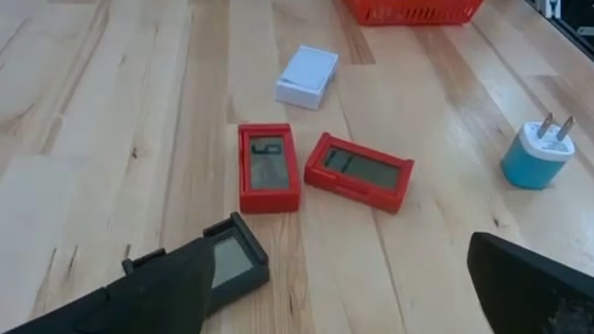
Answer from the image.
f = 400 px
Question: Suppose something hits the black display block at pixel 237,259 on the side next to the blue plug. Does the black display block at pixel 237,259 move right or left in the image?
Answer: Left

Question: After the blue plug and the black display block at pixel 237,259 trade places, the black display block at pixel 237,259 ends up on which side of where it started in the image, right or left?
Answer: Right

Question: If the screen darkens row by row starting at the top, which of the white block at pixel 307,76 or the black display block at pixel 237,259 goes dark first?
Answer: The white block

